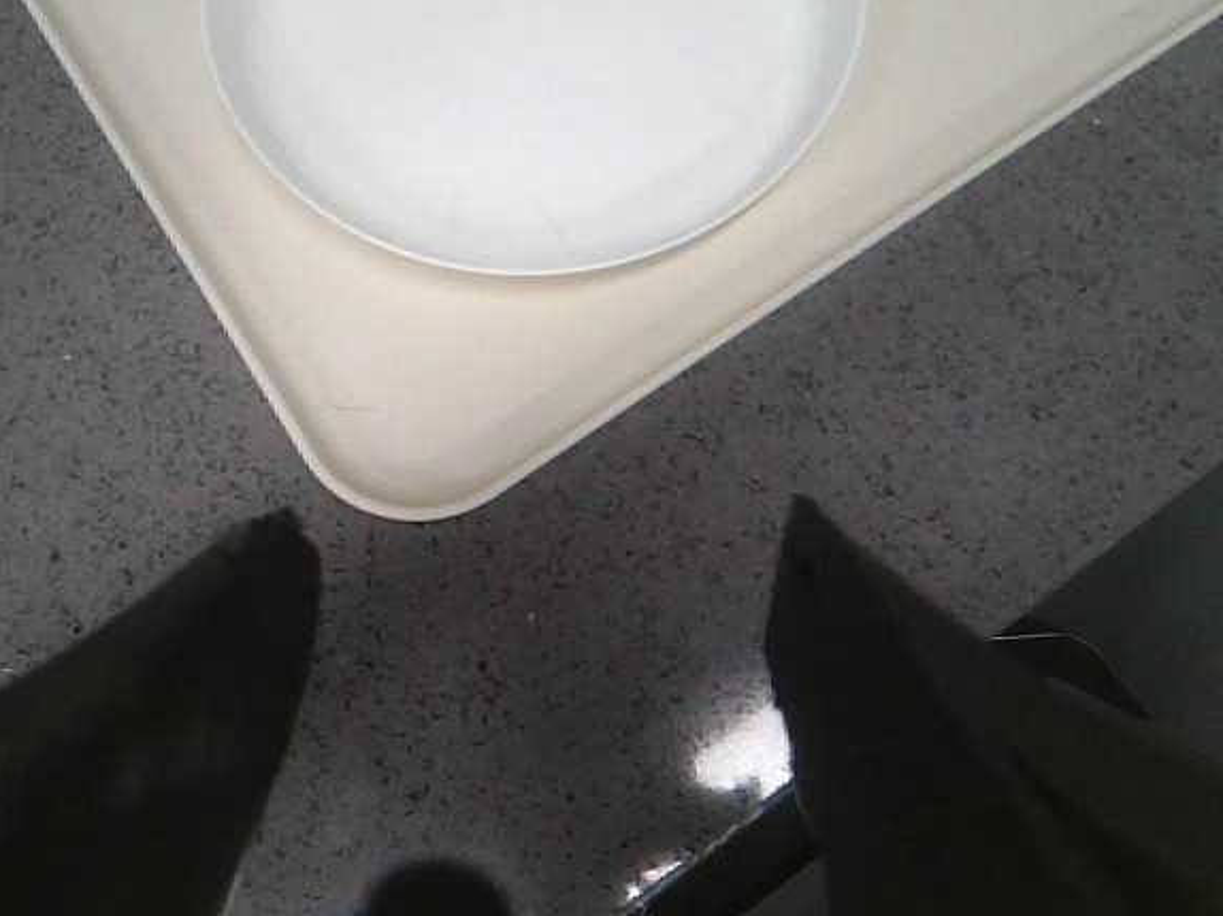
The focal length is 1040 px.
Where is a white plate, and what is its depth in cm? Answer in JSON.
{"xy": [506, 84], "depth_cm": 30.6}
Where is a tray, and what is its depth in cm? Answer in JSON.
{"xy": [425, 384], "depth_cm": 27.8}
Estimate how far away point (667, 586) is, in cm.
25.9
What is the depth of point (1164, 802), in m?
0.068
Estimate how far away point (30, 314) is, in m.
0.289
